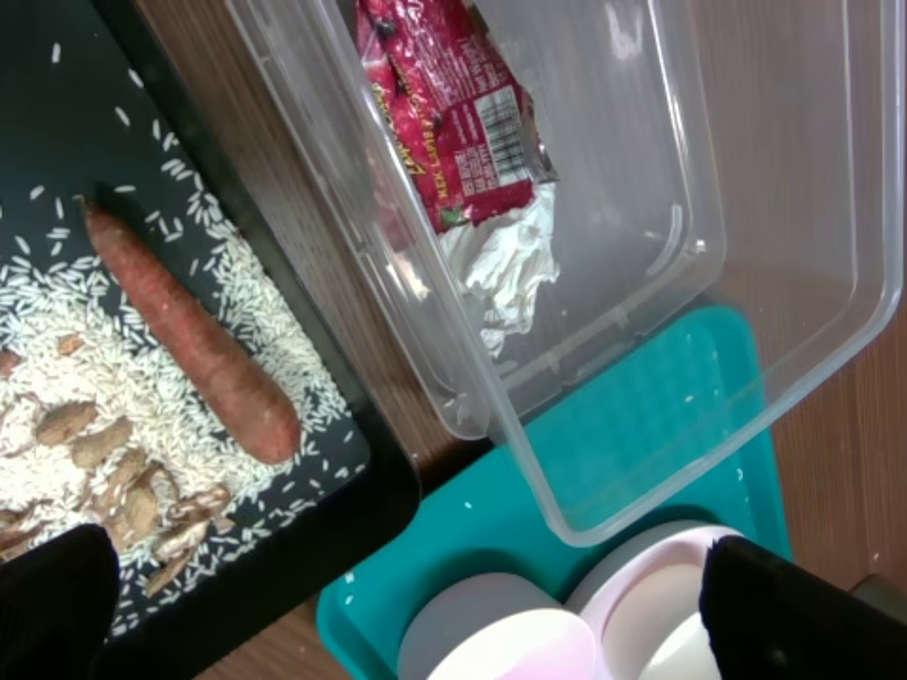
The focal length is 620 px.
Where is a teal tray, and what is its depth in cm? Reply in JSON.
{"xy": [479, 531], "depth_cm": 35.5}
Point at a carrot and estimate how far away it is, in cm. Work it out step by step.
Location: (240, 390)
Edges: (85, 216), (293, 454)
Apparent size = √((293 − 85)² + (454 − 216)²) = 316 px
Actual size ≈ 12.0 cm
Distance = focal length × actual size / apparent size = 620 × 12.0 / 316 = 23.5 cm
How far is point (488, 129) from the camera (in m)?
0.224
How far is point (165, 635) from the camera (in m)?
0.288
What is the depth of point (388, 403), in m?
0.306
